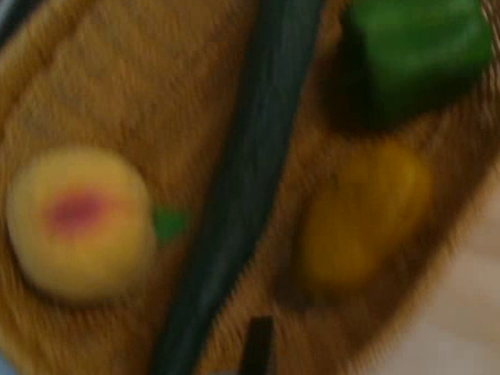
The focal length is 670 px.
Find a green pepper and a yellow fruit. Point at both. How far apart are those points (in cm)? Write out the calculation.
Green pepper: at (417, 44), depth ≈ 36.8 cm
Yellow fruit: at (364, 213), depth ≈ 34.1 cm
Offset across the image ≈ 9.8 cm
Depth offset = 36.8 − 34.1 = 2.7 cm
Total distance = √(offset across the image² + depth offset²) = √(9.8² + 2.7²) = 10.2 cm
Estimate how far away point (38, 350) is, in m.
0.362
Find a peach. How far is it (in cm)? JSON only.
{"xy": [77, 223], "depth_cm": 35.1}
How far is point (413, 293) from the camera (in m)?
0.327
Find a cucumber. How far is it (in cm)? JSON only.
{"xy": [247, 174], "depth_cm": 36.2}
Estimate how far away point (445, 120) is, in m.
0.401
